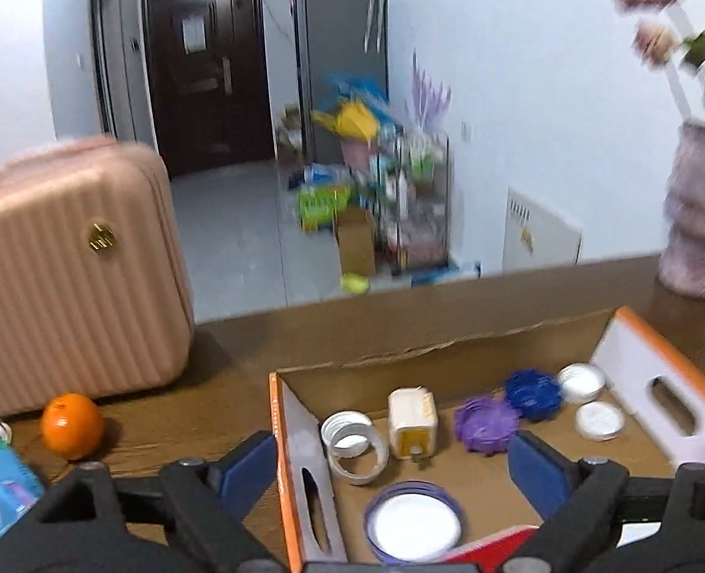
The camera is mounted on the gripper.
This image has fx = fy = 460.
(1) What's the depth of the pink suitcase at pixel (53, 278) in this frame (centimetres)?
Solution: That's 35.2 centimetres.
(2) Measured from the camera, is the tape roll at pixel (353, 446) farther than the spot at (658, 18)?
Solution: no
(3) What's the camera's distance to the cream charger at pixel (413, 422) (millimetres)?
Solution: Roughly 328 millimetres from the viewpoint.
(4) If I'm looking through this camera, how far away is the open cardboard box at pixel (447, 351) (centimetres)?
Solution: About 37.1 centimetres.
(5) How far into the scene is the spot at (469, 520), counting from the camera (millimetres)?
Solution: Its depth is about 289 millimetres.
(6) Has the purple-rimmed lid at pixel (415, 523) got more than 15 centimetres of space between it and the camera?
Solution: yes
